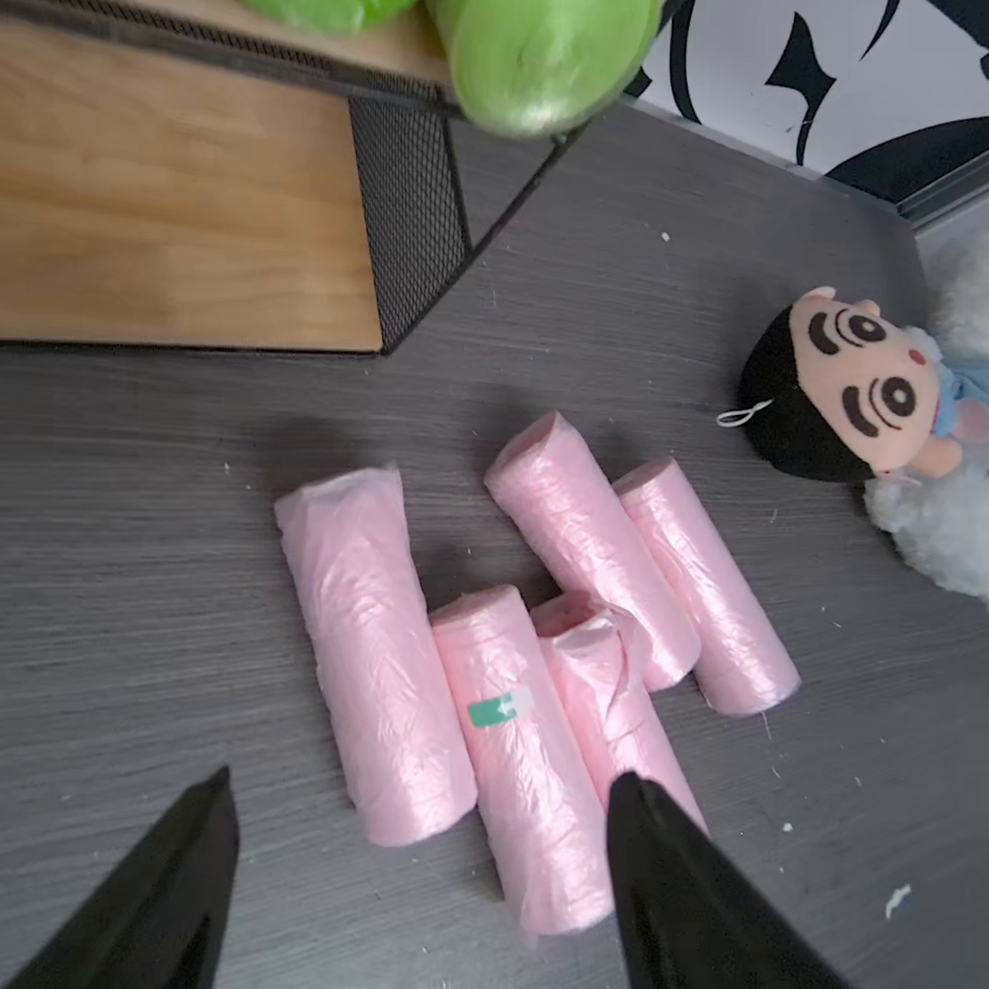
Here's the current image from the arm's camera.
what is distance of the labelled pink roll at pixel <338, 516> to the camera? 9.5 inches
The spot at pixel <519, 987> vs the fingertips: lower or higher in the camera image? Lower
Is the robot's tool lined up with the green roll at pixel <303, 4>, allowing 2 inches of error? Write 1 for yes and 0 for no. 0
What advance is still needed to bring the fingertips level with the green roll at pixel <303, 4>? 3.7 inches
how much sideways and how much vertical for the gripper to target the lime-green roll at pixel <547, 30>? Right by 1.2 inches; up by 4.4 inches
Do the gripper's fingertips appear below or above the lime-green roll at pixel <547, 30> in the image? Below
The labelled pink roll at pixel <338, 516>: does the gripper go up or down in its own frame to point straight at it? Down
